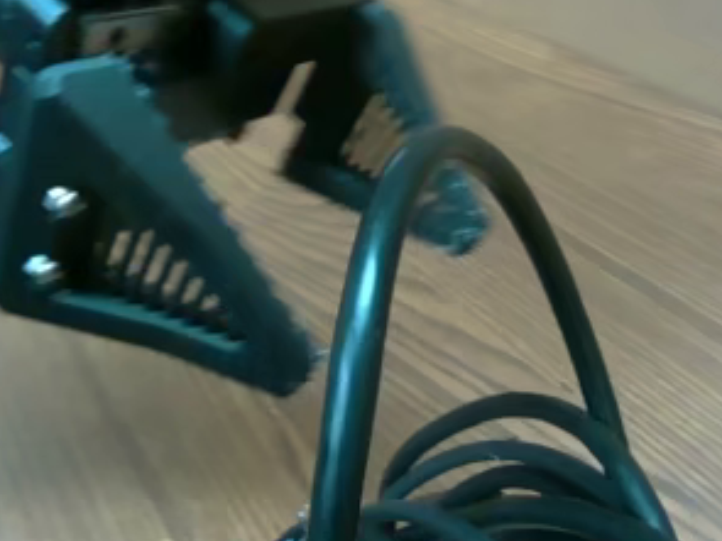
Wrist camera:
Need the closer of pixel (86, 473) and pixel (99, 246) to the camera. Answer: pixel (99, 246)
Nearer to camera: pixel (13, 299), or pixel (59, 417)? Answer: pixel (13, 299)
Could you estimate how far pixel (272, 341) is from the camera (meters)? A rough figure will do. Number only. Answer: 0.17
Pixel (710, 148) and pixel (502, 30): which of them is farther from the lens? Answer: pixel (502, 30)
